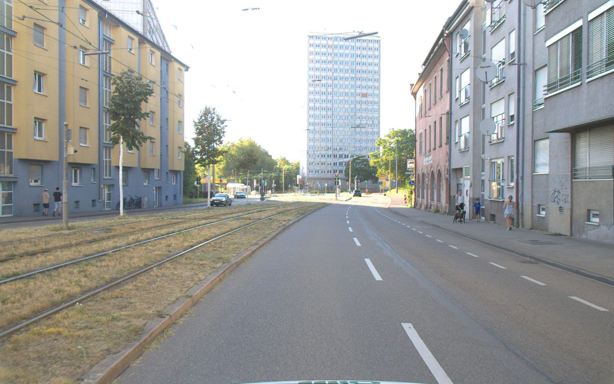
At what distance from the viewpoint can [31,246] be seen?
39.7ft

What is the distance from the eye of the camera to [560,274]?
1036 cm

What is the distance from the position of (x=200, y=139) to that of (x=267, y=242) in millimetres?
27367

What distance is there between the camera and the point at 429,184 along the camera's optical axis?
45367mm

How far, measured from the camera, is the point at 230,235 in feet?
51.7

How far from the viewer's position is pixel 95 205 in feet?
134

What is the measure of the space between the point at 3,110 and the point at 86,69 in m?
7.93

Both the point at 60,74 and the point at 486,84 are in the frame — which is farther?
the point at 60,74

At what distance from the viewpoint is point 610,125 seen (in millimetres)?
15442

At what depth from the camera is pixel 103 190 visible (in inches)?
1645

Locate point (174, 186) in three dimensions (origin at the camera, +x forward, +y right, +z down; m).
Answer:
(57.83, -15.37, -0.30)

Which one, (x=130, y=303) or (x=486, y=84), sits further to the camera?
(x=486, y=84)

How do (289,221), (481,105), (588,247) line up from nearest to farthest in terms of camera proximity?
(588,247)
(289,221)
(481,105)

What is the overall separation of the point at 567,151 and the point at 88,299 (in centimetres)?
1672

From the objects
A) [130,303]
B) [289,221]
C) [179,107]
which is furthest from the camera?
[179,107]

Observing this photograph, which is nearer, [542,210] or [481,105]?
[542,210]

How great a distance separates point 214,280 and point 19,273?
116 inches

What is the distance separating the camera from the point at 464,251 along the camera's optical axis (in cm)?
1415

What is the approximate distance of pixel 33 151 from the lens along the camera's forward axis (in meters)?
31.8

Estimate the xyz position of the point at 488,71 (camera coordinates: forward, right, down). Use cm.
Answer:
(2515, 860, -546)

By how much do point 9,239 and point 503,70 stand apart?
2183cm

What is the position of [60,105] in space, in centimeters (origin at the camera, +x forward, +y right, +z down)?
(3534, -1723, -541)

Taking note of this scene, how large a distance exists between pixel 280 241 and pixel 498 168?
14.6 meters
